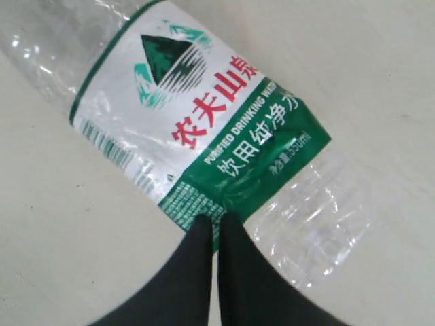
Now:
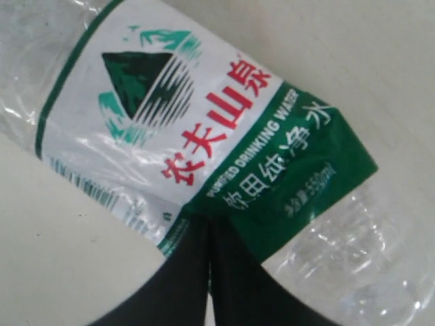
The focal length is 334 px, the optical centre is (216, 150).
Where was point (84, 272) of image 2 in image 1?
[94, 238]
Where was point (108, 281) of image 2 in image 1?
[115, 245]
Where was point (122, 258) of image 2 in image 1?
[131, 223]
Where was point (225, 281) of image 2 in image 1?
on the gripper
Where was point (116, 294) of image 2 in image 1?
[120, 257]
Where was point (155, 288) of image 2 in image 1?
on the gripper
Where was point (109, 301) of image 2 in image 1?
[112, 264]
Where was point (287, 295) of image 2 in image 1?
on the gripper
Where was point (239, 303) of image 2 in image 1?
on the gripper
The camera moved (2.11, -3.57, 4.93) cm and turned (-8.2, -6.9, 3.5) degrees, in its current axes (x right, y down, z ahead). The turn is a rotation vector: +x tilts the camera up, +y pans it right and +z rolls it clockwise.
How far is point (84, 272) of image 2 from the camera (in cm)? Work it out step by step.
Match in image 1: (94, 238)
Lens distortion: small
With the camera's turn undone = (94, 238) rotated by (8.2, 6.9, -3.5) degrees = (144, 192)
Disparity in y = 192 - 272 = -80 px
Pixels from centre = 192 - 150 = 42 px
Depth = (focal length * move down - pixels from centre * move ahead) / disparity = (334 * (-3.57) - 42 * 4.93) / (-80) = (-1192.38 - 207.06) / (-80) = -1399.44 / (-80) = 17.5 cm
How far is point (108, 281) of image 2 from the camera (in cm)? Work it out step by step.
Match in image 1: (115, 245)
Lens distortion: small
With the camera's turn undone = (115, 245) rotated by (8.2, 6.9, -3.5) degrees = (164, 198)
Disparity in y = 198 - 281 = -83 px
Pixels from centre = 198 - 150 = 48 px
Depth = (focal length * move down - pixels from centre * move ahead) / disparity = (334 * (-3.57) - 48 * 4.93) / (-83) = (-1192.38 - 236.64) / (-83) = -1429.02 / (-83) = 17.2 cm
